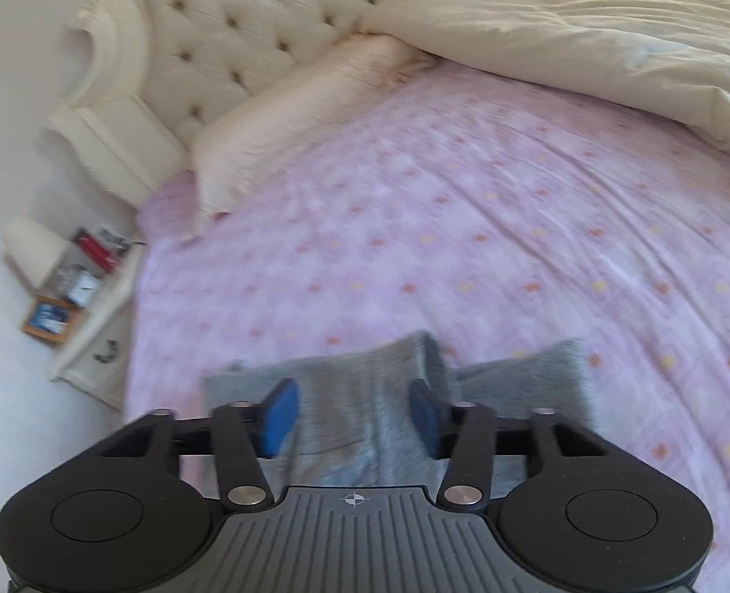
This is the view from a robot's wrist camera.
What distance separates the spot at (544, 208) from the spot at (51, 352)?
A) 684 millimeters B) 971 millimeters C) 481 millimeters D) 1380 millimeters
D
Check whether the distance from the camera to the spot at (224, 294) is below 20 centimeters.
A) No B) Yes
A
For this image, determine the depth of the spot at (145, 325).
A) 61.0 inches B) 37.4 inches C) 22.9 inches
C
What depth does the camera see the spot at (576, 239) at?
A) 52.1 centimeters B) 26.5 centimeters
B
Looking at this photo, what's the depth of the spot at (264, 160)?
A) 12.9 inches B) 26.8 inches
B
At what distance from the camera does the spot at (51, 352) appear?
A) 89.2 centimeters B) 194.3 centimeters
A
